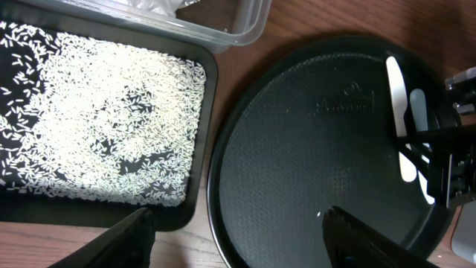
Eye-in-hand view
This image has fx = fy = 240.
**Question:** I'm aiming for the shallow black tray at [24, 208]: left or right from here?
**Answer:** left

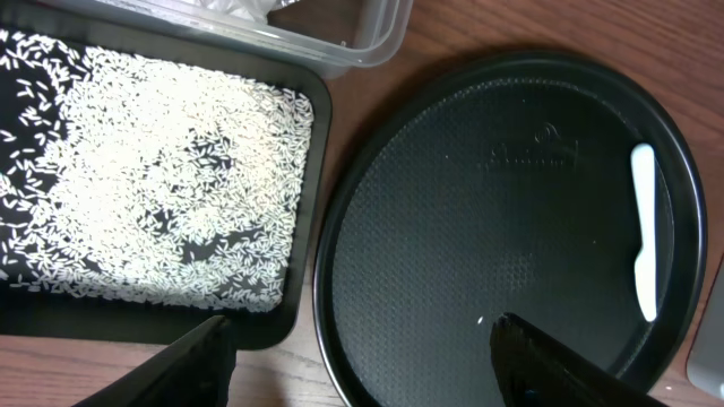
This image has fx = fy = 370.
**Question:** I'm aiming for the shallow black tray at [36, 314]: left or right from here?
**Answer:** left

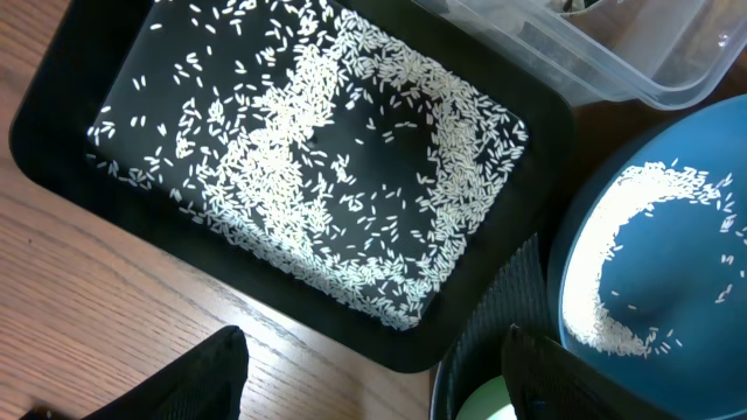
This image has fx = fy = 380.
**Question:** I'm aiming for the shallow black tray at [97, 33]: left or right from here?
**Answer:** left

